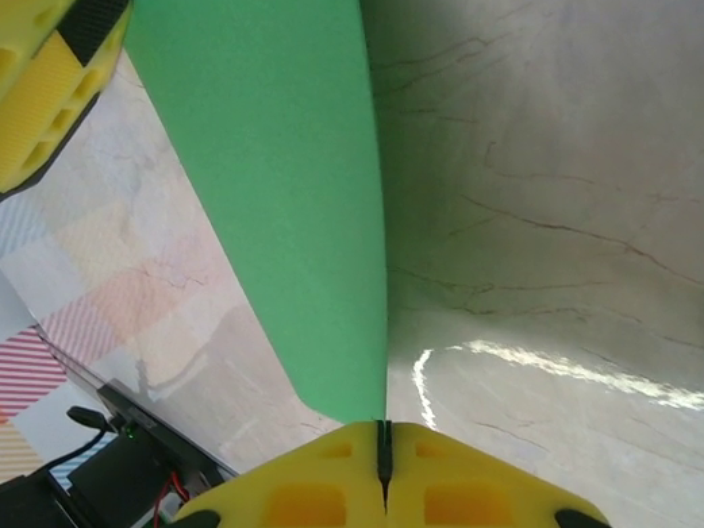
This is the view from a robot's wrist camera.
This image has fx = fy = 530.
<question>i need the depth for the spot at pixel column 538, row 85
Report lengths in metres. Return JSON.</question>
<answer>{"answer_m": 0.072}</answer>
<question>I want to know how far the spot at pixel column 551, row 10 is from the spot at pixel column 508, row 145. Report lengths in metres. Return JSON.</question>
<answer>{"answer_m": 0.021}</answer>
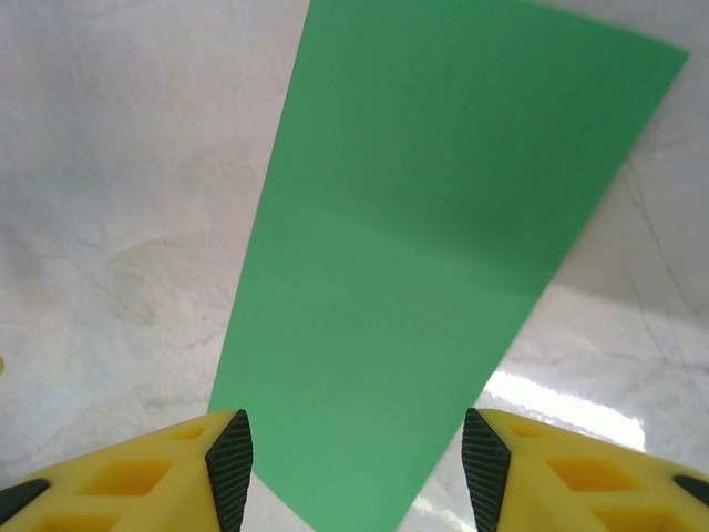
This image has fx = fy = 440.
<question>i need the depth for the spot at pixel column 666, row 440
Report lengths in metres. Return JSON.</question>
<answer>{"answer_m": 0.119}</answer>
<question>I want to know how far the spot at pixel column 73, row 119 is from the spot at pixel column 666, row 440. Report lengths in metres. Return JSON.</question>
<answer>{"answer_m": 0.249}</answer>
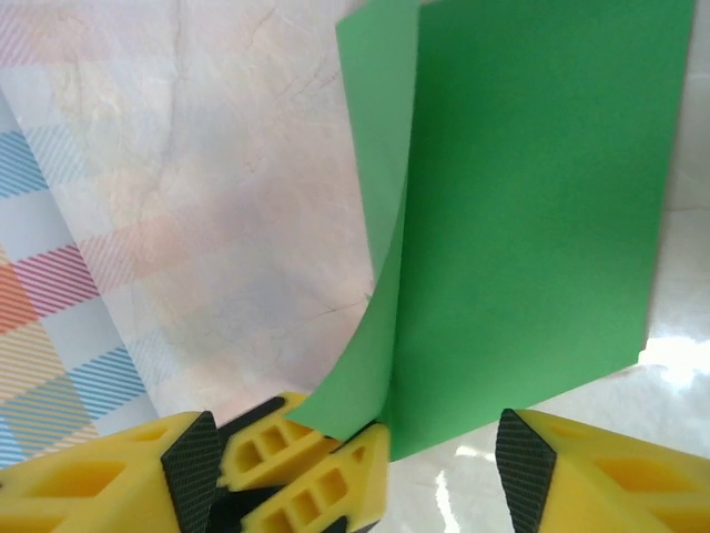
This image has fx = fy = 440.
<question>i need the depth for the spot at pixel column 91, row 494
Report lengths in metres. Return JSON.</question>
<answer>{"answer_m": 0.073}</answer>
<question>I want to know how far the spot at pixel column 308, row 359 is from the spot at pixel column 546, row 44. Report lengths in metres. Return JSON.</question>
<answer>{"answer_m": 0.197}</answer>
